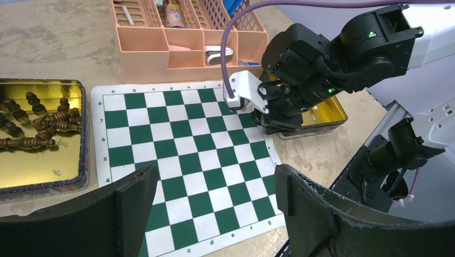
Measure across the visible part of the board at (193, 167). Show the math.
Real size ~ 33.3 cm
Edges: (97, 174), (279, 161)
Size in the image = sqrt((279 - 97)**2 + (174 - 161)**2) = 182 px
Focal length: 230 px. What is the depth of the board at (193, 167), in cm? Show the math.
Distance from the camera = focal length * real size / size in the image = 230 * 33.3 / 182 = 42.1 cm
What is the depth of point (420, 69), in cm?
64.5
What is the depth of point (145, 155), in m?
0.397
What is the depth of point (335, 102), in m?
0.569
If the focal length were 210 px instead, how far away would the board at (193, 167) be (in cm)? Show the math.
Distance from the camera = focal length * real size / size in the image = 210 * 33.3 / 182 = 38.4 cm
